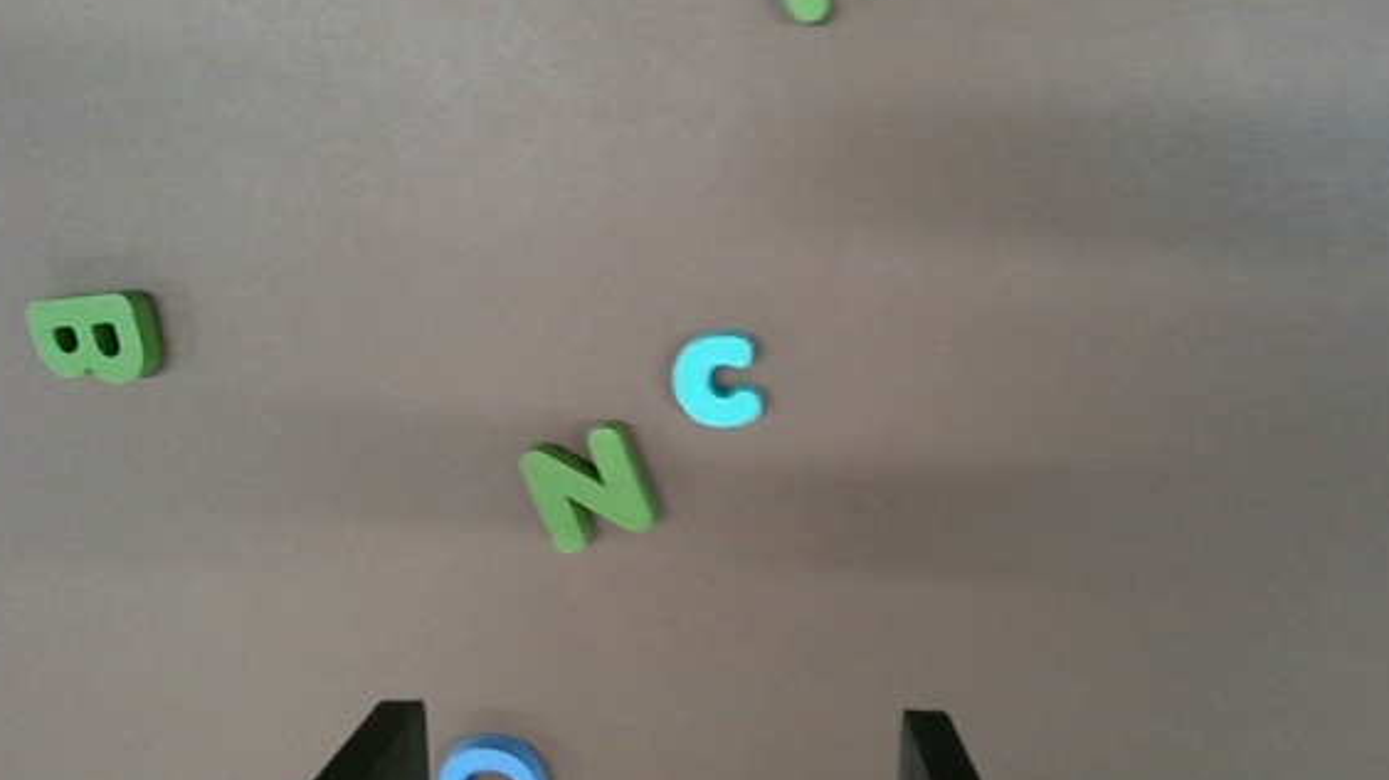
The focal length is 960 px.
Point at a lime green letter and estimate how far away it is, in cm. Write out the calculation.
Pixel: (104, 334)
Endpoints: (38, 345), (158, 333)
Size in the image = sqrt((158 - 38)**2 + (345 - 333)**2) = 121 px
Physical size ~ 3.3 cm
Distance = focal length * physical size / size in the image = 960 * 3.3 / 121 = 26.2 cm
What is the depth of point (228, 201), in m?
0.255
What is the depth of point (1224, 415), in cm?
25.1
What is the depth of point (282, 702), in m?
0.300
